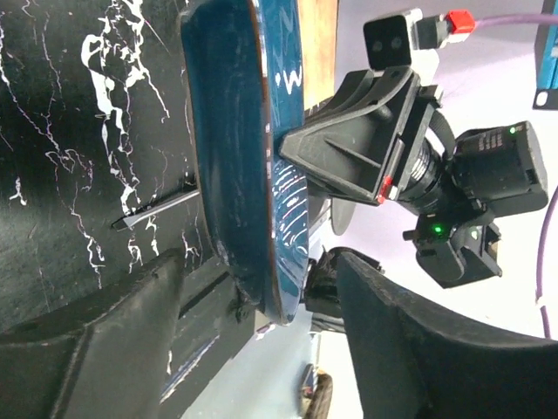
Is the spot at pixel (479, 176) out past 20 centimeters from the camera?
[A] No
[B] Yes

B

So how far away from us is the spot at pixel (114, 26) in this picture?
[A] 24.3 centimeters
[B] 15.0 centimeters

A

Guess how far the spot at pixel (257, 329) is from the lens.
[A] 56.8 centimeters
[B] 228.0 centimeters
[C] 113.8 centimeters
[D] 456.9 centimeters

A

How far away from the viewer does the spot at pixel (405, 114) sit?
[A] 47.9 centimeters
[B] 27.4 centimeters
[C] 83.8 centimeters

B

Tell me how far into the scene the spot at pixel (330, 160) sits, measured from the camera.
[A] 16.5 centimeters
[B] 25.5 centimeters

B

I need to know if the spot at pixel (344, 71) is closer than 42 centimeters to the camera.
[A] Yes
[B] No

B

